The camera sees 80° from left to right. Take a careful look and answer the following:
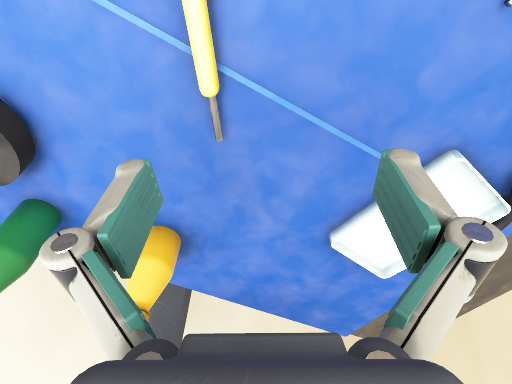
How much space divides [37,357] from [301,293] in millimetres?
1096

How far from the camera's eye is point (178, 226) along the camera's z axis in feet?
1.350

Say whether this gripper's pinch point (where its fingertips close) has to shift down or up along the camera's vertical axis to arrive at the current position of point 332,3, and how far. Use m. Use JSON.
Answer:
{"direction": "up", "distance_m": 0.144}

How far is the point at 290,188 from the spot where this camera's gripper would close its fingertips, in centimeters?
23.4

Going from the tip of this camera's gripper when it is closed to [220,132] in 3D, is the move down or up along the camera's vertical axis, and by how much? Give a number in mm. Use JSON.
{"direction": "up", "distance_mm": 53}

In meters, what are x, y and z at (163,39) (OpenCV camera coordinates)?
(-0.079, -0.131, 0.263)

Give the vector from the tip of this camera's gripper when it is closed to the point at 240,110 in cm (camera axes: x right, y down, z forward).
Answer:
(-1.9, -7.4, 16.9)

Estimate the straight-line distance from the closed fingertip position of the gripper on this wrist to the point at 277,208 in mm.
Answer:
255

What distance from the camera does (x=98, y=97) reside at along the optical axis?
29.8 centimetres

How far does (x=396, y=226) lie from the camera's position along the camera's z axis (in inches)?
4.48

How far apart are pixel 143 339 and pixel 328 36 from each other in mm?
266

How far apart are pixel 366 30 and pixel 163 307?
1.846 ft

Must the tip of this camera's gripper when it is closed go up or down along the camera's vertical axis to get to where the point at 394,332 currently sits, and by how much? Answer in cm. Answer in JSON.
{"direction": "down", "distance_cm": 4.1}

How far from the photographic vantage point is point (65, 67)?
281 mm

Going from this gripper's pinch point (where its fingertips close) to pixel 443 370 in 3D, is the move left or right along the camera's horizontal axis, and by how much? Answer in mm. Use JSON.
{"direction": "right", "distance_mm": 27}

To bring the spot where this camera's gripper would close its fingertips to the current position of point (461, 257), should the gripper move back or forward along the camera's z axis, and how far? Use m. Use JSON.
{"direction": "back", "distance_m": 0.053}

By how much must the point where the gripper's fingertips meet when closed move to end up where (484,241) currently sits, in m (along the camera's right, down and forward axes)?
(0.059, 0.021, -0.052)

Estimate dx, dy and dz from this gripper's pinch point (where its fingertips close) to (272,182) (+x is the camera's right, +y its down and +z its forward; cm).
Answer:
(1.6, -0.4, 22.6)

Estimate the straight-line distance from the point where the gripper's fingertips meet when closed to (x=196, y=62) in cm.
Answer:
16.9

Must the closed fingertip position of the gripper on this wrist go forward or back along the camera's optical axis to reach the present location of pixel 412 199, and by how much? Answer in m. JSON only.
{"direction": "back", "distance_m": 0.034}
